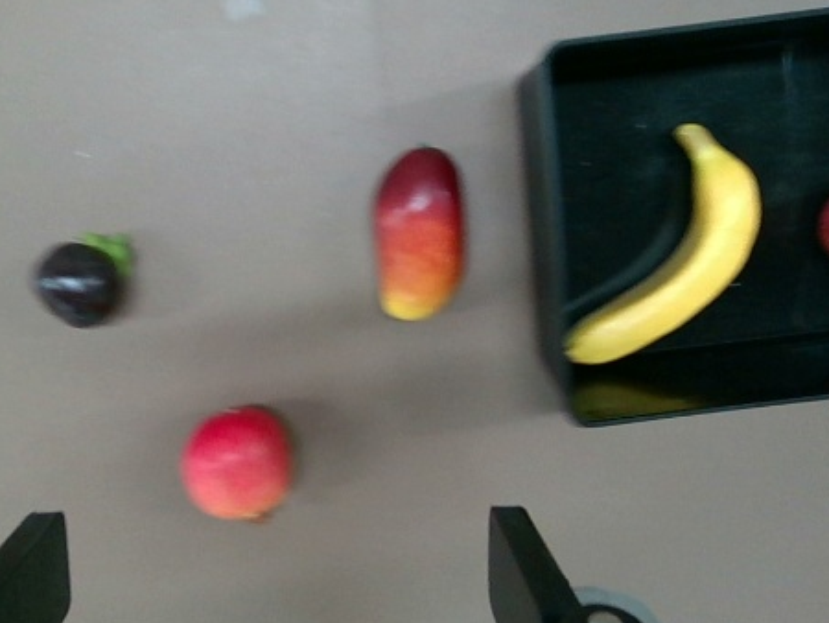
Moving the curved yellow banana toward the pomegranate: is that a move to the left or to the right in this view?
A. left
B. right
A. left
Up or down in the image: which way must the pomegranate move to reach the dark mangosteen?
A. down
B. up
B. up
Toward which side of the frame must the dark mangosteen be moved to get to the curved yellow banana? Select left or right.
A. left
B. right
B. right
Is the 3 centimeters finger gap too small to fit the pomegranate?
A. No
B. Yes
B. Yes
With the gripper fingers opening to 10 centimeters, is the red-yellow mango narrow enough to fit between them?
A. No
B. Yes
B. Yes
Which direction, right or left, would a robot push the pomegranate to get it to the red-yellow mango?
A. right
B. left
A. right
To reach the pomegranate in this image, which way should the curved yellow banana go vertically?
A. up
B. down
B. down
